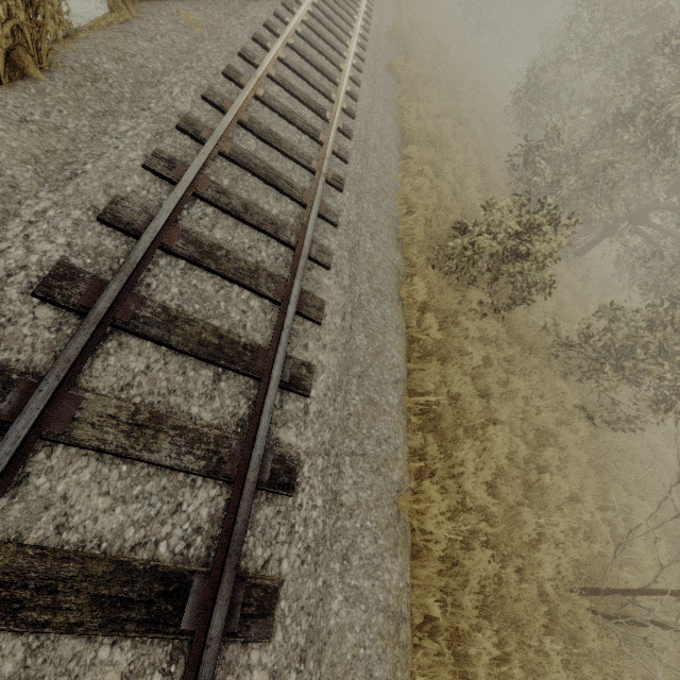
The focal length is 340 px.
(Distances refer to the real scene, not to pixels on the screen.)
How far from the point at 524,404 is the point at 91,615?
283 inches

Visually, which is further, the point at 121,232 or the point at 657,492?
the point at 657,492

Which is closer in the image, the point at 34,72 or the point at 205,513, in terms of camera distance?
the point at 205,513

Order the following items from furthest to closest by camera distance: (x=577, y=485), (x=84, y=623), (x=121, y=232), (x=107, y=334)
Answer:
(x=577, y=485)
(x=121, y=232)
(x=107, y=334)
(x=84, y=623)

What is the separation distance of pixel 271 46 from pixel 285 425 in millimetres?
7757

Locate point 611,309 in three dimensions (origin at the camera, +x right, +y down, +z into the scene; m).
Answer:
(5.99, -0.67, 7.50)

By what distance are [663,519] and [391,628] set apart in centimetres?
835

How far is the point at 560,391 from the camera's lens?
7.82m

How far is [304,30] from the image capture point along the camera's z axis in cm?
856

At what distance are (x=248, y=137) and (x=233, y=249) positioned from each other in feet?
7.69

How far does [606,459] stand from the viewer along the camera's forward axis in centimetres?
738

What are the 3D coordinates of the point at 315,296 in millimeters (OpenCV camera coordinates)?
(-319, -550, 4348)

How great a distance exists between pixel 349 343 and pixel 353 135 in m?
5.27

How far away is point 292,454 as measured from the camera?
322 cm

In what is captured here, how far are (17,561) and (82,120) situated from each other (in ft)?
14.2

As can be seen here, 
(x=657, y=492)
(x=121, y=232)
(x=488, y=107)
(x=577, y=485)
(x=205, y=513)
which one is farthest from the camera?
(x=488, y=107)

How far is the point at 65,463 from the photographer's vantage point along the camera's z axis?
2334 millimetres

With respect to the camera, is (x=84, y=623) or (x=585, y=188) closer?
(x=84, y=623)

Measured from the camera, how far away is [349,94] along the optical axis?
8.16m

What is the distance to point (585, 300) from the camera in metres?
12.8

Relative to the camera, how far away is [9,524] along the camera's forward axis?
6.77 feet

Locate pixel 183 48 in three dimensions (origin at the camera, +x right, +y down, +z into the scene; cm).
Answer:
(-257, -478, 557)

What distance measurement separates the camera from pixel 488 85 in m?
23.3
